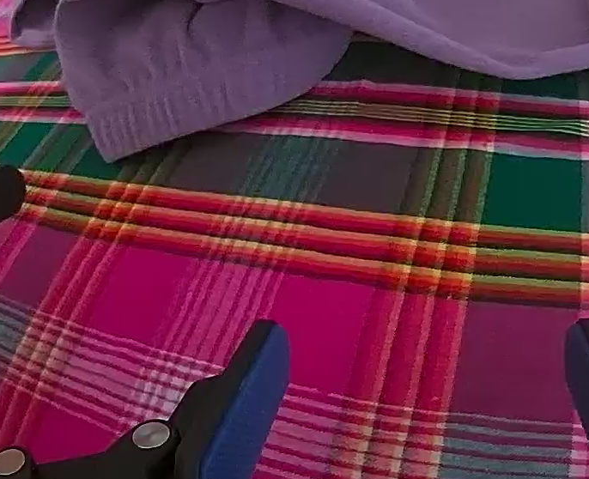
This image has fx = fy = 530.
* **closer: the spot at pixel <108, 198> or the spot at pixel <165, 469>:** spot at pixel <165, 469>
* **distance from the spot at pixel <108, 198> to the spot at pixel <50, 40> (centimetres):** 21
* **distance the spot at pixel <54, 308> to the spot at pixel <507, 346> (centimetres):** 18
* **nearer of the spot at pixel <200, 115> and the spot at pixel <507, 346>:** spot at pixel <507, 346>
* **3D distance between the spot at pixel <294, 71> and the spot at pixel <165, 469> (centimetres):** 20
* **the spot at pixel <50, 40> camera distance (centimetres):** 37
